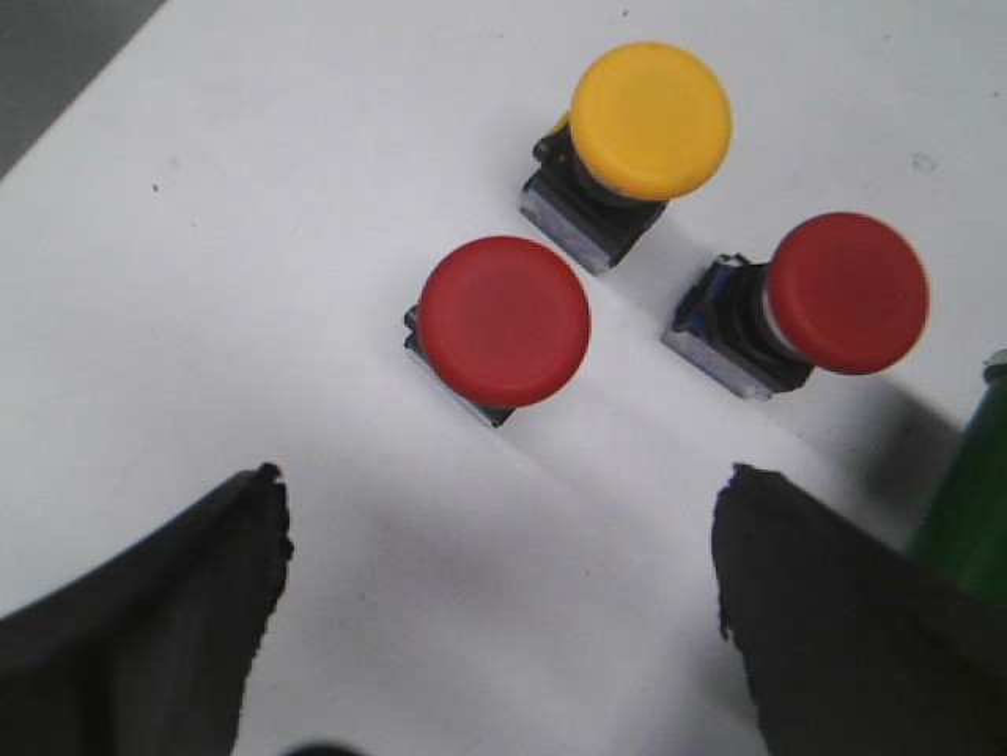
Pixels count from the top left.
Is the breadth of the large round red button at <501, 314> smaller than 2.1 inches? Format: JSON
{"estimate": true}
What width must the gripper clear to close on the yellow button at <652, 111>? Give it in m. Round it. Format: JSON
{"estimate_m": 0.04}
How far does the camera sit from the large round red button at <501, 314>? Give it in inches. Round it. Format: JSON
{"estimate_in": 7}
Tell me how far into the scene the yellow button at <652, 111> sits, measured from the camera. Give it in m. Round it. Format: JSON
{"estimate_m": 0.18}
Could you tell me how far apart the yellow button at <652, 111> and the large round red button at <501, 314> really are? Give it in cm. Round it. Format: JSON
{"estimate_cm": 6}
